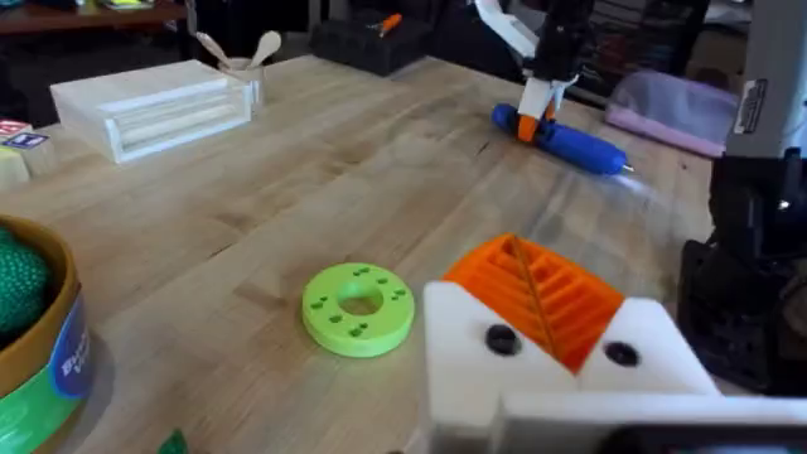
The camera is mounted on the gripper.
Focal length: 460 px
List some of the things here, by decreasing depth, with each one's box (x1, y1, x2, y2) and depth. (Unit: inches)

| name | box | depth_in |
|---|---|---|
| orange screwdriver | [368, 13, 402, 38] | 34.0 |
| black box | [310, 10, 431, 76] | 33.7 |
| clear pink plastic container | [605, 71, 739, 158] | 30.5 |
| wooden spoon | [247, 32, 281, 69] | 24.9 |
| white wooden box | [50, 61, 251, 163] | 20.1 |
| wooden letter block | [3, 132, 59, 177] | 18.3 |
| green round disc | [301, 264, 415, 357] | 14.8 |

